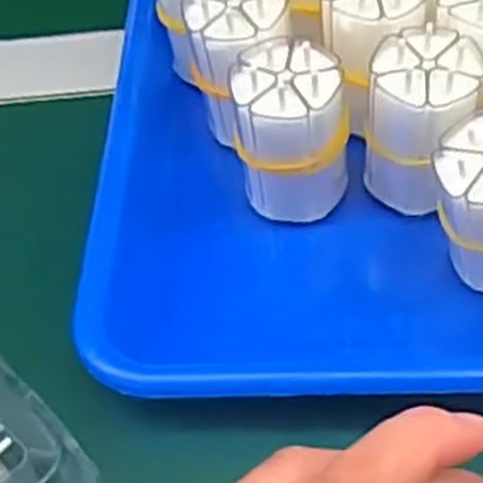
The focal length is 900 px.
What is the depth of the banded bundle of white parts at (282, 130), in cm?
33.0
